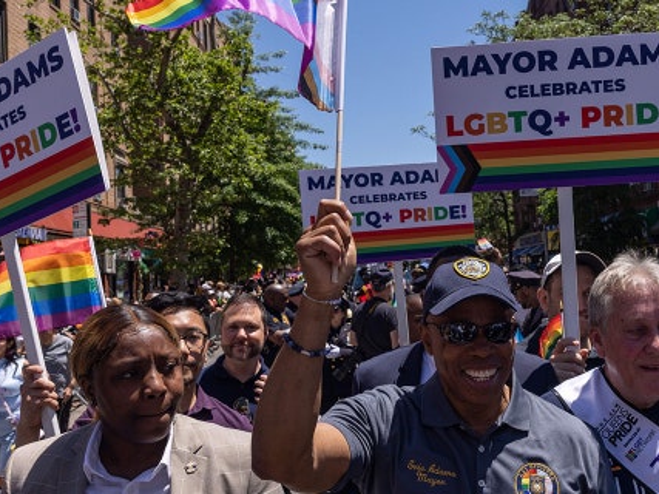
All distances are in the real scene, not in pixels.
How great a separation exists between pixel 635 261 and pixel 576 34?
18.8m

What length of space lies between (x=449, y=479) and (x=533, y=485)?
0.22 meters

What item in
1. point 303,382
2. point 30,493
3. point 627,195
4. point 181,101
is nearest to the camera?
point 303,382

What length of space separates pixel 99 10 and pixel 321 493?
16.5m

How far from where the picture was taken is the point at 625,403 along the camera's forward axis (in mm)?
2732

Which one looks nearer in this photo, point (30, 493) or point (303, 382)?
point (303, 382)

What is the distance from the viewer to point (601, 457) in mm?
2330

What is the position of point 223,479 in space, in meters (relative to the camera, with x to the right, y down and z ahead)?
(-0.35, 0.76, 2.80)

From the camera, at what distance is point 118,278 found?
121 ft

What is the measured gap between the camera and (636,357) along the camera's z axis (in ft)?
8.78

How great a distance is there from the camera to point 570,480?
2.21m

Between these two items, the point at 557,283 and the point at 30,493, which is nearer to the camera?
the point at 30,493

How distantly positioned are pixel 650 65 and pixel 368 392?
107 inches

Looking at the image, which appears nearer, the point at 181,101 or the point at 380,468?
the point at 380,468

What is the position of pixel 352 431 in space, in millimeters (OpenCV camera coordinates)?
(60, 475, 2181)

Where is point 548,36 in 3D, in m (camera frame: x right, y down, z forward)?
(5.51, -5.30, 20.95)

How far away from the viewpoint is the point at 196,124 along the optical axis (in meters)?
19.8

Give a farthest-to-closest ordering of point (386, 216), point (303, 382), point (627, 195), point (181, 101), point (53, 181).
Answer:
point (627, 195), point (181, 101), point (386, 216), point (53, 181), point (303, 382)

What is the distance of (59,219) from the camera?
28.1m

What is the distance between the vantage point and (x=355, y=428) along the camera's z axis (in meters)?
2.20

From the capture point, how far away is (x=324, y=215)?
7.09 ft

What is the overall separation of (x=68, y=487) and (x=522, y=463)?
146cm

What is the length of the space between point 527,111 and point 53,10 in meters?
26.3
